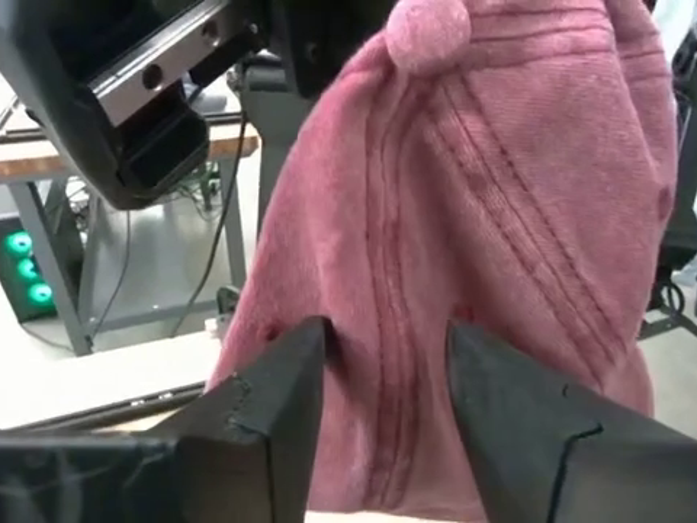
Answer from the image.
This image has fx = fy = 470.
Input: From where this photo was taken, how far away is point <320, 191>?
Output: About 10.1 cm.
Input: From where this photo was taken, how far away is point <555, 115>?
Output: About 10.4 cm.
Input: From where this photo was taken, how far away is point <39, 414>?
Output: About 55.7 cm.
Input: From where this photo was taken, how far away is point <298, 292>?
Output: About 10.9 cm.
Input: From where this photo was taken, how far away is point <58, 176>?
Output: About 128.2 cm.
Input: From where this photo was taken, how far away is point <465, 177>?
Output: About 10.4 cm.
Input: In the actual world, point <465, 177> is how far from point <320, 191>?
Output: About 3.2 cm.
